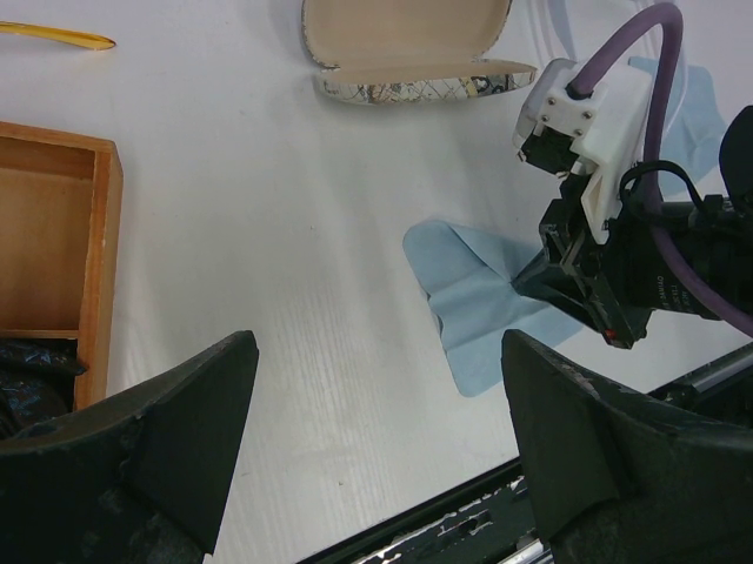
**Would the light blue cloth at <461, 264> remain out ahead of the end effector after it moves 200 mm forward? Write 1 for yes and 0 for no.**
0

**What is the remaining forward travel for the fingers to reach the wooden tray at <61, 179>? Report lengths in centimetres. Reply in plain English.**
The wooden tray at <61, 179> lies ahead of the gripper tips, along the gripper axis, by 10.8 cm.

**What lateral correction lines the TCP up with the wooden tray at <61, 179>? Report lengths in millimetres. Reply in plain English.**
The sideways correction needed to align the end effector with the wooden tray at <61, 179> is 161 mm to the left.

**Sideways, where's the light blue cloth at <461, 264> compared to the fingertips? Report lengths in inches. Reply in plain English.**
To line the gripper up with the light blue cloth at <461, 264>, it needs to move 2.4 in to the right.

